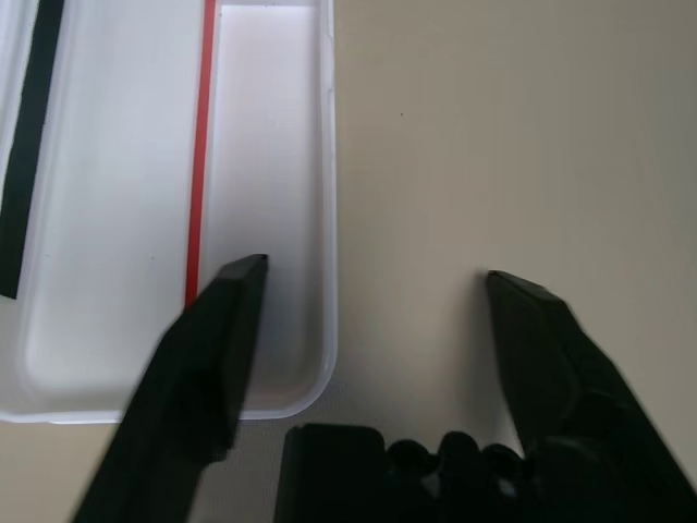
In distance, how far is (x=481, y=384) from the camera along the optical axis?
0.379 feet

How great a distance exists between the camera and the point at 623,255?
0.127m

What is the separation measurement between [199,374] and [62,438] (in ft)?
0.185

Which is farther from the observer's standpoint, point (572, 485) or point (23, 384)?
point (23, 384)

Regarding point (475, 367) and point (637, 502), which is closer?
point (637, 502)

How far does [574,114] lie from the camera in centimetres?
13.8

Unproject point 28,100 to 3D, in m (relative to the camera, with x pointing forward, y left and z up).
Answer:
(0.124, 0.091, 0.046)

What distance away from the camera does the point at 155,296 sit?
11.6cm

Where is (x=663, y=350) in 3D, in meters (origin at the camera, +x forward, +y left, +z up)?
(0.120, -0.089, -0.025)

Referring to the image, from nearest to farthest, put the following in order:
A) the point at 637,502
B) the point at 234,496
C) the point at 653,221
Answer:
1. the point at 637,502
2. the point at 234,496
3. the point at 653,221

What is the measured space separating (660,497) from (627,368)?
0.063 m

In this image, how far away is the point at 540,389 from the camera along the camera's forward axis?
0.091 m

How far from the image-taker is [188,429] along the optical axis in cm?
7.9

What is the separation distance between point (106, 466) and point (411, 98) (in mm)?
122

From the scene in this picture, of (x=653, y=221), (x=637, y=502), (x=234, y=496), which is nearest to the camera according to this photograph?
(x=637, y=502)

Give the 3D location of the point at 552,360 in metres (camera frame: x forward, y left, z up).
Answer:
(0.088, -0.042, -0.020)

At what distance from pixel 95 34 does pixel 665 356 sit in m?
0.193

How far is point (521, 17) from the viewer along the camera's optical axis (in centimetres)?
14.6

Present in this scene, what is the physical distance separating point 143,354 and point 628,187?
0.149m

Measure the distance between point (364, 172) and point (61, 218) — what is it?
0.280ft

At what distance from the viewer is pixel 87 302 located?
11.4 centimetres

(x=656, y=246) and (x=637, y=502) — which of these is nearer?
(x=637, y=502)

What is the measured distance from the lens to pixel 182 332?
8.6cm
